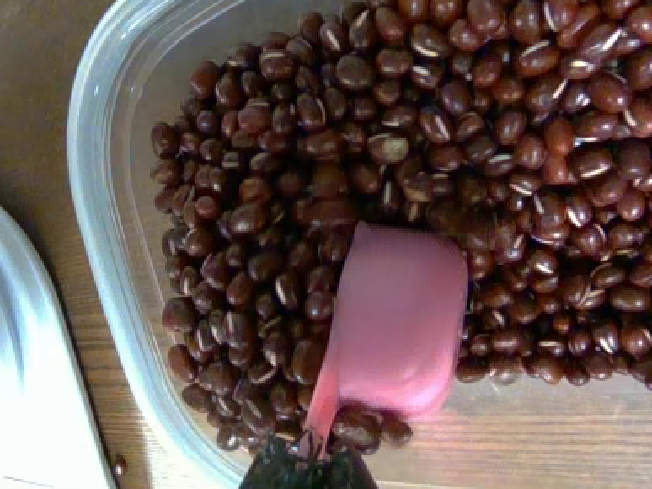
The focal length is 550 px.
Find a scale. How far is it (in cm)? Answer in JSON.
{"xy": [22, 462], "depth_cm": 27.6}
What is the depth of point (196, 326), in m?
0.124
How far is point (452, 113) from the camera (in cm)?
10.9
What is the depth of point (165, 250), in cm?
12.9
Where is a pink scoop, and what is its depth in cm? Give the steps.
Location: (400, 300)
Endpoints: (332, 327), (455, 357)
Size in pixels = √((455 − 332)² + (357 − 327)²) = 127 px
True size ≈ 2.5 cm
Depth = focal length × true size / size in pixels = 550 × 2.5 / 127 = 10.8 cm
